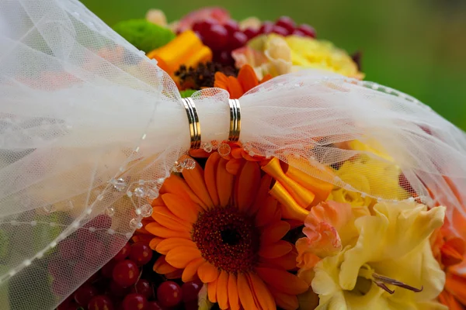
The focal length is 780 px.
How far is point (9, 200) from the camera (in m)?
0.288
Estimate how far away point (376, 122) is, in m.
0.322
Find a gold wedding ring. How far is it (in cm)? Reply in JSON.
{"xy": [193, 122], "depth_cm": 30.1}
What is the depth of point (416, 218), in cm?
31.4
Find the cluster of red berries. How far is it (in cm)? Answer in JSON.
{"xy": [239, 36], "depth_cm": 42.1}
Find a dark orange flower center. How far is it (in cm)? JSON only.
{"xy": [227, 239], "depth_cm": 32.3}
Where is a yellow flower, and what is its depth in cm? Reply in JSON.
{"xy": [294, 56], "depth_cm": 40.5}
